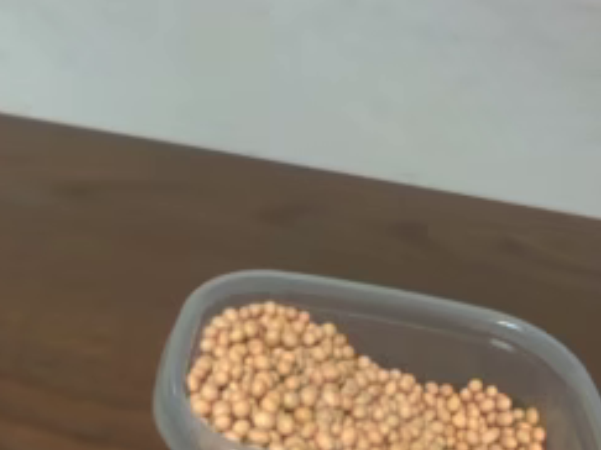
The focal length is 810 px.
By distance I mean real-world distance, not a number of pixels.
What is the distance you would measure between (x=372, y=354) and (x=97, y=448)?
0.120m

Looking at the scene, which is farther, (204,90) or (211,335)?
(204,90)

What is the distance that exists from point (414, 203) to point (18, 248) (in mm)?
290

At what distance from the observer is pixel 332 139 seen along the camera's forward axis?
0.620 meters

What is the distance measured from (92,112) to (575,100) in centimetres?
35.9

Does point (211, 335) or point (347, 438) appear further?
point (211, 335)

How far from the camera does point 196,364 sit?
275mm

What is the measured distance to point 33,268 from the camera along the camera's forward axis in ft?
1.428

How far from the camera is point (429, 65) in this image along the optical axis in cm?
59.5

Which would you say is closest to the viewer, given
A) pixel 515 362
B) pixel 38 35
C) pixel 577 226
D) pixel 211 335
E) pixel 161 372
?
pixel 161 372

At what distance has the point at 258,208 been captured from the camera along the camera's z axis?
1.785 ft

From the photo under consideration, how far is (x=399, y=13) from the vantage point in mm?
579

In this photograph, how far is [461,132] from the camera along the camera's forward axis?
0.618 m

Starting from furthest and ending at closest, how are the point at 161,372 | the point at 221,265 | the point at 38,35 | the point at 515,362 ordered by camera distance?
the point at 38,35
the point at 221,265
the point at 515,362
the point at 161,372

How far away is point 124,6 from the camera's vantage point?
1.879 ft

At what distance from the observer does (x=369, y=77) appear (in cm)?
59.8

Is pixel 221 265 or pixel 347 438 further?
pixel 221 265

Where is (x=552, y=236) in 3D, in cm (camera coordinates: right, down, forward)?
(18.5, 0.9, 60.3)

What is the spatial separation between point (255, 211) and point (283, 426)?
292 millimetres

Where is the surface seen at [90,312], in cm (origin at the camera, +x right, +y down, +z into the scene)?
(-10.9, 4.5, 40.7)

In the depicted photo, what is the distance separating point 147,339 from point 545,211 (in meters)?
0.366

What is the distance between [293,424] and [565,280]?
1.087 feet

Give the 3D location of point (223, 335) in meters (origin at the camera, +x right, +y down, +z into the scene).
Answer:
(-0.029, 0.041, 0.296)
